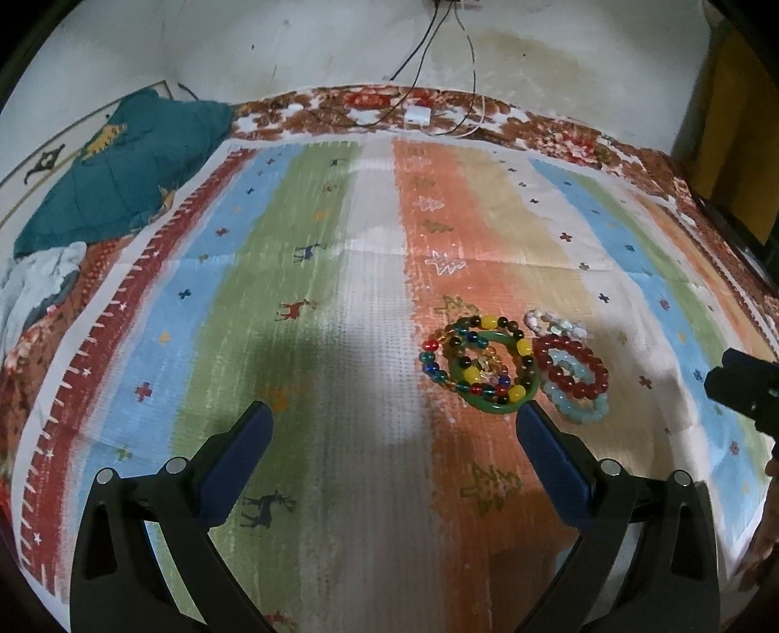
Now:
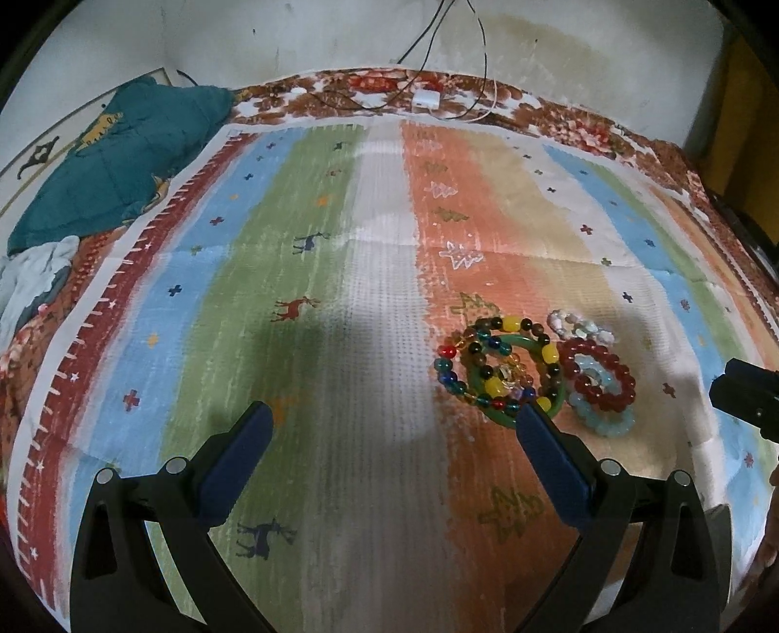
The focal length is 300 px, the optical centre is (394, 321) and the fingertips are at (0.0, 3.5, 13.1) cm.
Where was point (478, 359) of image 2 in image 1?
[457, 351]
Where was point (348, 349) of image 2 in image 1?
[344, 345]
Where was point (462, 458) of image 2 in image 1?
[444, 437]
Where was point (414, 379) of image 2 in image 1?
[401, 369]
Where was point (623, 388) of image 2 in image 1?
[596, 378]
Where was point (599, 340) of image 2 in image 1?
[573, 336]
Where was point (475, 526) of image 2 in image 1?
[457, 498]
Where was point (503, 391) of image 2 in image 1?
[481, 379]
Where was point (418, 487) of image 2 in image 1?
[406, 462]
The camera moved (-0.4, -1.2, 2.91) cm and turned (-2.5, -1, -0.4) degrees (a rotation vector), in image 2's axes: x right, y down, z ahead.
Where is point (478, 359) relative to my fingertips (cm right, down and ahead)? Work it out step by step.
Match in image 1: (457, 351)
Lens distortion: small
With the camera's turn undone = (457, 351) rotated by (2.5, 1, 0.4) degrees = (462, 338)
Shift in y = 338 − 359 = -21 px
Pixels from centre = 338 − 321 = 17 px
Depth = (focal length × move down − pixels from centre × move ahead) ÷ shift = (300 × (-1.2) − 17 × 2.91) ÷ (-21) = (-360 − 49.47) ÷ (-21) = -409.47 ÷ (-21) = 19.5 cm
Right of the camera = (x − centre x) × depth ÷ focal length = (478 − 394) × 19.5 ÷ 300 = 5.5 cm
Down from the camera = (y − centre y) × depth ÷ focal length = (359 − 321) × 19.5 ÷ 300 = 2.5 cm
From the fingertips = (right, down, depth) − fingertips = (5.5, 2.5, 19.5) − (0.0, 3.5, 13.1) = (5.5, -1.0, 6.4) cm
Would the fingertips close on that exact spot? no
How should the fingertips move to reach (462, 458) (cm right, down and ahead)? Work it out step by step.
Match in image 1: (444, 437)
Lens distortion: too large to triangulate
Estimated depth ≈ 16.3 cm
Right of the camera ≈ 4.1 cm
Down from the camera ≈ 8.2 cm
From the fingertips = (right, down, depth) − fingertips = (4.1, 8.2, 16.3) − (0.0, 3.5, 13.1) = (4.1, 4.7, 3.2) cm
Would the fingertips close on that exact spot? no
